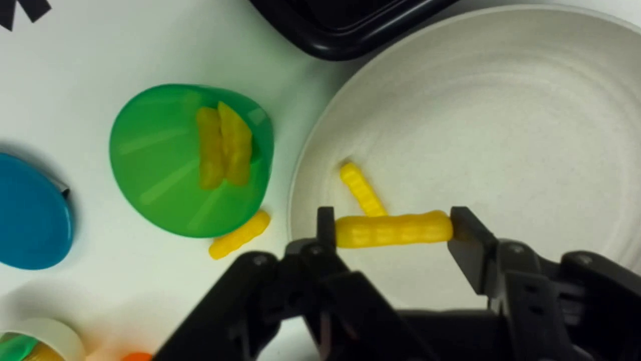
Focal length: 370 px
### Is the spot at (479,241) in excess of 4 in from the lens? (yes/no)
Yes.

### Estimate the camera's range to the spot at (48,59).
0.246 m.

